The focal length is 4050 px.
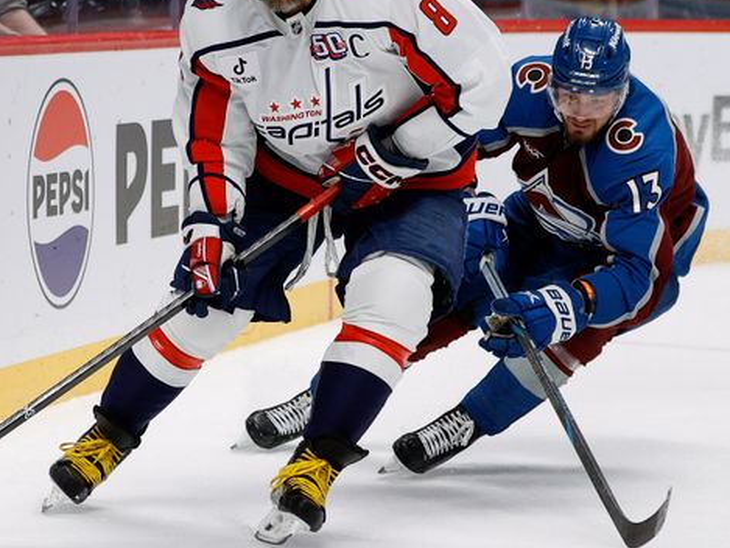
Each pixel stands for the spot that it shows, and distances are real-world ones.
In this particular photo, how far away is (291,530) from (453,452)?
1282mm

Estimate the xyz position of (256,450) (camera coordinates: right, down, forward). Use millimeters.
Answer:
(-231, 375, 8582)

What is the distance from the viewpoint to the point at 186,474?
8158mm

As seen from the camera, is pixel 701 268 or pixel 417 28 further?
pixel 701 268

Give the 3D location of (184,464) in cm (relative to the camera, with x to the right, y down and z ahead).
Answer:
(-37, 39, 833)

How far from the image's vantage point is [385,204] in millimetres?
7391

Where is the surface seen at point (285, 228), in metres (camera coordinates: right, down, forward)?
(-0.14, -0.08, 7.31)

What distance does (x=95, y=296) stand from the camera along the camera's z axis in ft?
32.7

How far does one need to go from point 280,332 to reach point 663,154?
3.97 meters

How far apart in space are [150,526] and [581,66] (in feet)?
3.87

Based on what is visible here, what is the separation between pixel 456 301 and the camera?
8.27 m

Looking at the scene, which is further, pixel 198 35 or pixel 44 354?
pixel 44 354

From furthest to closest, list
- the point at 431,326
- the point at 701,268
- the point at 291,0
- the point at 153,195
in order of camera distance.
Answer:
1. the point at 701,268
2. the point at 153,195
3. the point at 431,326
4. the point at 291,0

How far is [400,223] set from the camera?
7209 millimetres

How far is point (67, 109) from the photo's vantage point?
969 cm

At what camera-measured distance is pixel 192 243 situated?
23.6 feet

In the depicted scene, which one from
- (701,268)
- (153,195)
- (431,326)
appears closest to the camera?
(431,326)

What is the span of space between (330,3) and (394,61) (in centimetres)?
20

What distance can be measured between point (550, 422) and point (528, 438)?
33 centimetres

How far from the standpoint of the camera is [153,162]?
34.1 ft

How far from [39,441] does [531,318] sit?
5.38 feet

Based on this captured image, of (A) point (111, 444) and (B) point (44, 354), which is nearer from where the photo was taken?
(A) point (111, 444)

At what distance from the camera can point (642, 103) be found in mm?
7885
